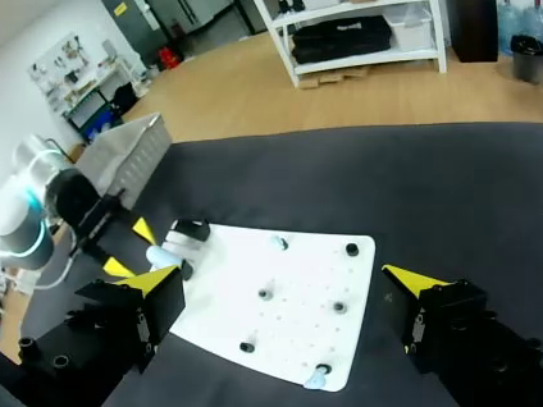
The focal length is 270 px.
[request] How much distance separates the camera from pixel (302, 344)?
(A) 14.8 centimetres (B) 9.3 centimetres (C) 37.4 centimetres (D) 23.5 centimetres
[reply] D
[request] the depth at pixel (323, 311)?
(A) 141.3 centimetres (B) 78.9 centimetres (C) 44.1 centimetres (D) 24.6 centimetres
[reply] D
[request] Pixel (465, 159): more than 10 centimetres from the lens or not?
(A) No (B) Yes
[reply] B
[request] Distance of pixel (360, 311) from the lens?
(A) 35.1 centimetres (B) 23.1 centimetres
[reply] B
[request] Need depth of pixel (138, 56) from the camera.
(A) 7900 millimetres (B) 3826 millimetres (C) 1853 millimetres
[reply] B
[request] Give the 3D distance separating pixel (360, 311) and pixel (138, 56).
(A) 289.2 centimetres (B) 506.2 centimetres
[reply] B
